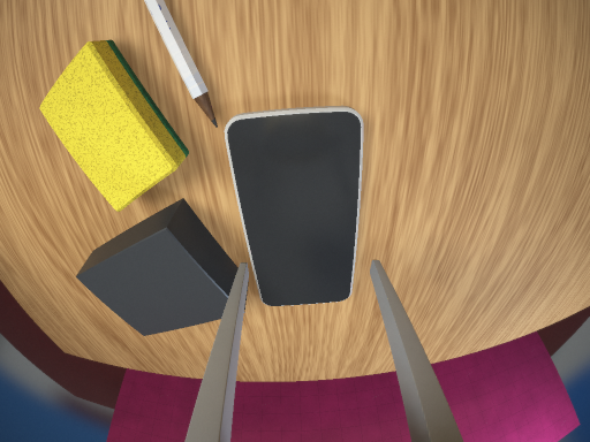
(1) Is the gripper lined up with the box located at <163, 273> to within 50mm? Return JSON.
Solution: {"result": false}
(2) Left or right of the gripper: the pencil? Return JSON.
Solution: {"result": "left"}
(3) L/R offset to the phone from the tips? Use mm. Return JSON. Use signs: + is right.
Solution: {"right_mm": -5}
(4) Measure how far the sponge located at <112, 124> is from the gripper's fingertips. Use mm. Return JSON.
Solution: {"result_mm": 132}
